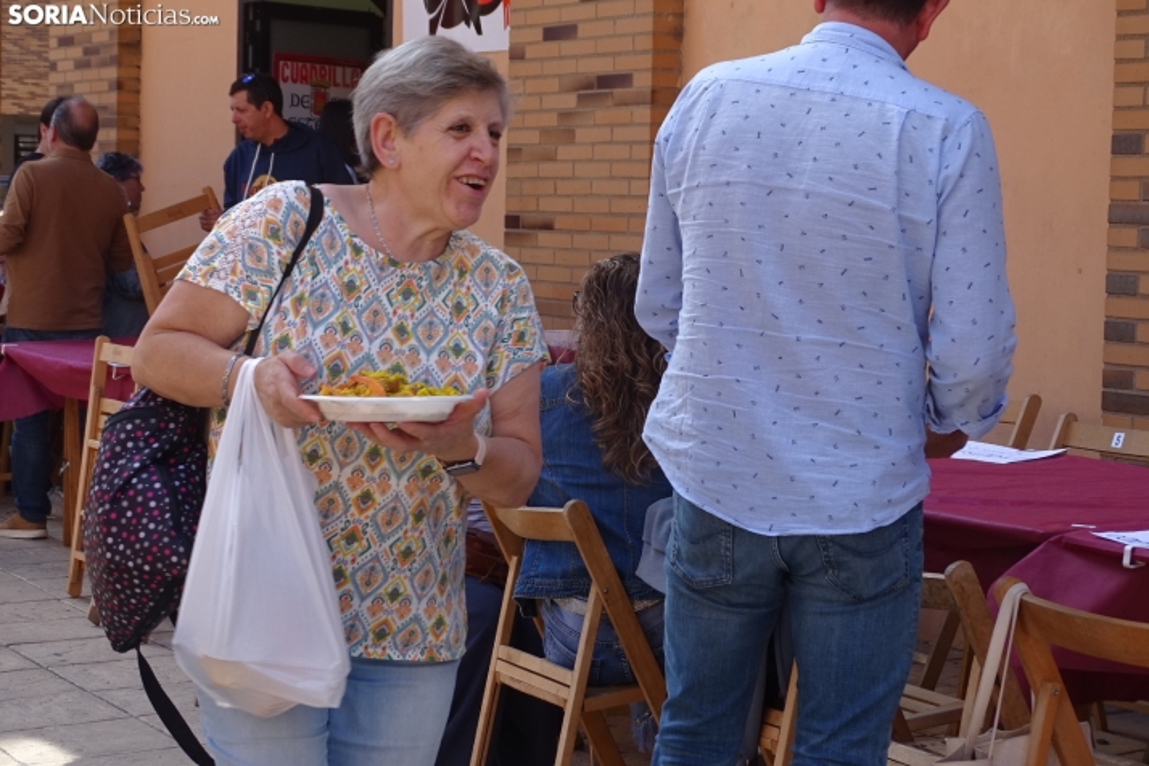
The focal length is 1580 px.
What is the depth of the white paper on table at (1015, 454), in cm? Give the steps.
Edges: (951, 456), (1065, 449)
Real size ≈ 34.0 cm
Apparent size = sqrt((1065 - 951)^2 + (456 - 449)^2) = 114 px
Distance = focal length * real size / apparent size = 1580 * 34.0 / 114 = 471.2 cm
